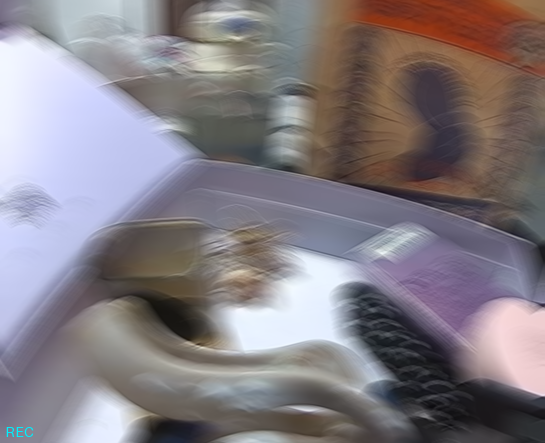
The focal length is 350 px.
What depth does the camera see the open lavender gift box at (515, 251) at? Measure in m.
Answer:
0.183 m
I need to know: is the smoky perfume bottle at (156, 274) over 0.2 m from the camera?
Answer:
no
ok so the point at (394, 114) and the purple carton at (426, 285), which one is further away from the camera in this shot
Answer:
the point at (394, 114)
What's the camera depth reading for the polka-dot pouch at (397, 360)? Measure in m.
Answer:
0.156 m
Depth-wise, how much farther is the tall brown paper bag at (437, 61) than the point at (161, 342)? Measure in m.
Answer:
0.091 m
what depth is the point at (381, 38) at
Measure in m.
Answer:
0.173 m
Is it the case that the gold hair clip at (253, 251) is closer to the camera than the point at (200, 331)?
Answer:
no
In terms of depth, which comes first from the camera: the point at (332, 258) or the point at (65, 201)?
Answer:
the point at (65, 201)
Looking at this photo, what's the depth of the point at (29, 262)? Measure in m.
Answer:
0.130 m
